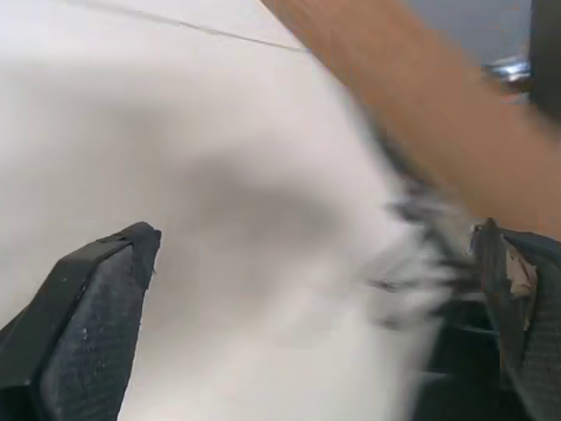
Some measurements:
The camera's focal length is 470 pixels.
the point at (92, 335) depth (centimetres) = 7.0
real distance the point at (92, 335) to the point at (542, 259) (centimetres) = 7.3
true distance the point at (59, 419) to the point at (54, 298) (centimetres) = 1.7
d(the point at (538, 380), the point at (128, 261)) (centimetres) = 7.5
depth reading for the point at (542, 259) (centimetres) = 7.7
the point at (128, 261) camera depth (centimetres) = 8.7
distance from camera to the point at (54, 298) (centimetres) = 6.7
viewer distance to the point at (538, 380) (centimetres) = 7.8
